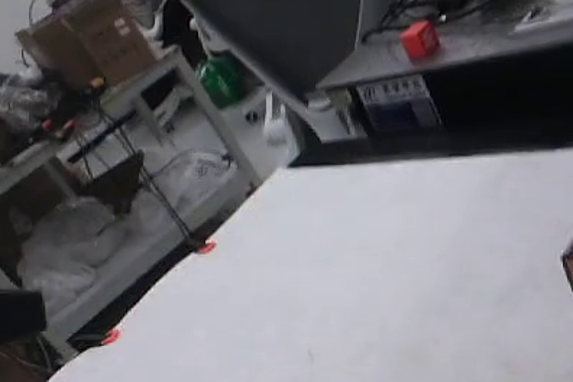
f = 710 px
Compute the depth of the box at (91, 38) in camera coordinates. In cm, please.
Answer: 203.2 cm
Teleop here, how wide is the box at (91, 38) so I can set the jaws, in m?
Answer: 0.271 m
